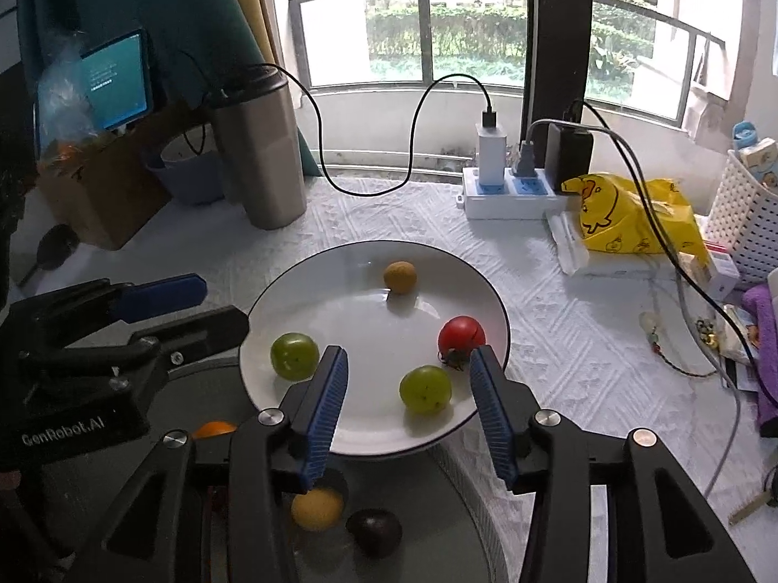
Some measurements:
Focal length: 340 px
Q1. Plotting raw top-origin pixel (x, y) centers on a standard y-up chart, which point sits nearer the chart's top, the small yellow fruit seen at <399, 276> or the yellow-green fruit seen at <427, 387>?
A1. The yellow-green fruit

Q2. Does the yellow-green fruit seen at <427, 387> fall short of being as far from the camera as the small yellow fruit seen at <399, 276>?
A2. Yes

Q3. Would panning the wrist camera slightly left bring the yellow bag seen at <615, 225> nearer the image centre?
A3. No

